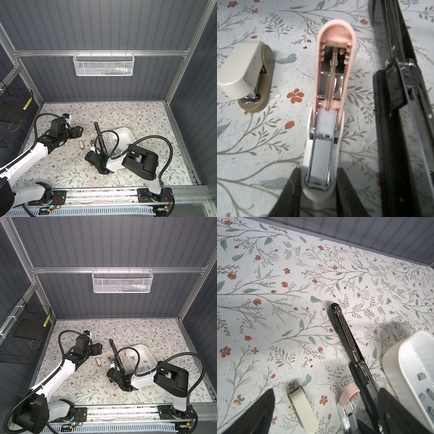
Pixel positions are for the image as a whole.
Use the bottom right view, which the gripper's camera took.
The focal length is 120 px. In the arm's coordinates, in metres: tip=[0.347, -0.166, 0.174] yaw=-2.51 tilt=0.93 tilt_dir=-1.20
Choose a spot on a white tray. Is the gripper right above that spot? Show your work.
White tray: pixel (394, 360)
Going straight down, the gripper lands at: (299, 389)
Error right in the image ≈ 0.202 m
Error up in the image ≈ 0.051 m
Image right, in the arm's axes = (cos(yaw), sin(yaw)) = (cos(-2.51), sin(-2.51)) = (-0.807, -0.590)
Image up, in the arm's axes = (-sin(yaw), cos(yaw)) = (0.590, -0.807)
Move = error right * image right + error up * image up = 0.202 * (-0.807, -0.590) + 0.051 * (0.590, -0.807) = (-0.133, -0.160) m
New position = tip + move = (0.347, -0.166) + (-0.133, -0.160) = (0.214, -0.326) m
Length of the move = sqrt((-0.133)^2 + (-0.160)^2) = 0.208 m
Lined up (within 0.02 m)? 0.208 >= 0.02, so no
